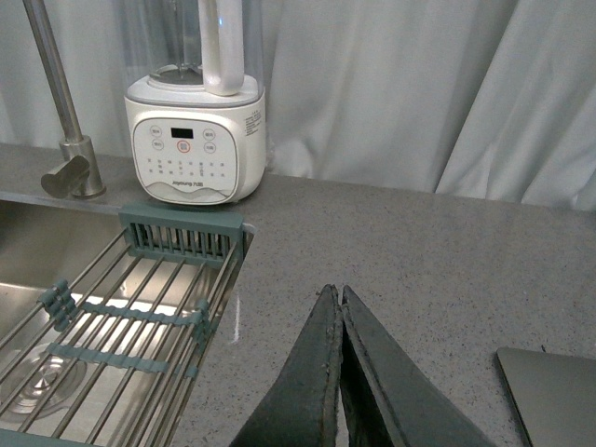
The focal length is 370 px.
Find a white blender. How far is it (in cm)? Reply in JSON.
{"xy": [196, 112], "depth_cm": 49.5}
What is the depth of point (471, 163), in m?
0.666
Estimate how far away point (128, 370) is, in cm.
44.6
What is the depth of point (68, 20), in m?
0.631
